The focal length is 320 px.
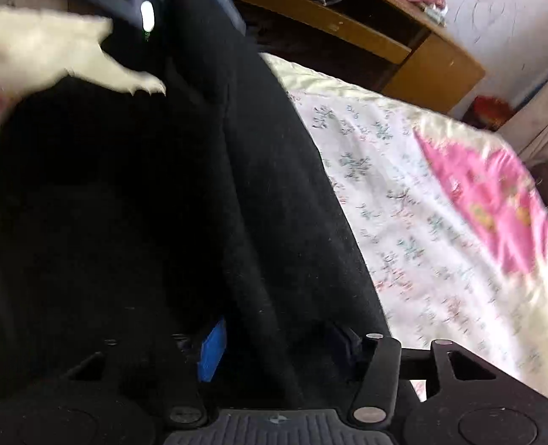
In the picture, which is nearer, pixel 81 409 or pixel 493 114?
pixel 81 409

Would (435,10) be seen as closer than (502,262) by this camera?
No

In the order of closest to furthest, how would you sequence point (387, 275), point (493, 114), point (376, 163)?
1. point (387, 275)
2. point (376, 163)
3. point (493, 114)

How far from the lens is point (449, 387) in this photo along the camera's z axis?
5.7 centimetres

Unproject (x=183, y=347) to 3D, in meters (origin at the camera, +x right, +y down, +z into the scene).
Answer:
(-0.027, 0.036, 0.082)

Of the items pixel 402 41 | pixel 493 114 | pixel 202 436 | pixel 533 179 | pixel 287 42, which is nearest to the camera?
pixel 202 436

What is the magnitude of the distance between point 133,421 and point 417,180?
0.477m

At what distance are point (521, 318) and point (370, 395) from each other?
1.719 ft

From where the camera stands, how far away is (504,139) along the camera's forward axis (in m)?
1.478

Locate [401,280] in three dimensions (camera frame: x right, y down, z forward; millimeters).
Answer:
(143, 64, 325)

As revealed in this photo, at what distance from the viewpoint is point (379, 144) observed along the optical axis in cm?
43.0

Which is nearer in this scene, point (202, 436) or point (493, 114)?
point (202, 436)

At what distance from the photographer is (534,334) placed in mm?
367

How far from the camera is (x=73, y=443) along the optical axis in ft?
0.122

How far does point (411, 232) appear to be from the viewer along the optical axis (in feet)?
1.206

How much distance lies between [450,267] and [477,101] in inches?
72.48

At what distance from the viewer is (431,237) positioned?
1.241 feet

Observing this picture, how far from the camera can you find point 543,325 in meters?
0.376

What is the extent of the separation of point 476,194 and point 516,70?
156.7 centimetres

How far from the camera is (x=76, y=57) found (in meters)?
0.243

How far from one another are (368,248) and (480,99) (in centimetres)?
193.5

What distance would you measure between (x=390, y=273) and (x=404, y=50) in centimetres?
78.0

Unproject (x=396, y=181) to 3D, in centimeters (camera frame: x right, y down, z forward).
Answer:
(17.0, -5.9, 40.4)
